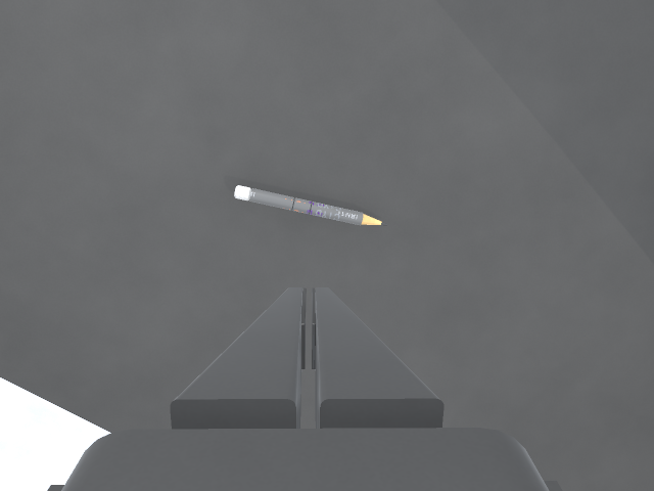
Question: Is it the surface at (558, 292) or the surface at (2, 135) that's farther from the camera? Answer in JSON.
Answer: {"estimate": "surface at (558, 292)"}

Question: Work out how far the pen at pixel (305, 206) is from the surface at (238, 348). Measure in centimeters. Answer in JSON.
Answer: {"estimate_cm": 19.1}

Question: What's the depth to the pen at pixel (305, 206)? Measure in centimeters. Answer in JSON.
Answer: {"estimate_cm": 30.1}

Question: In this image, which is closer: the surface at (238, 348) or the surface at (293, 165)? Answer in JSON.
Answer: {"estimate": "surface at (238, 348)"}

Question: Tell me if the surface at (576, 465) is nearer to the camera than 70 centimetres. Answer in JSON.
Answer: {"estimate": true}

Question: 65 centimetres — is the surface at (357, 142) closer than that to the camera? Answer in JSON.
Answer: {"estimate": true}

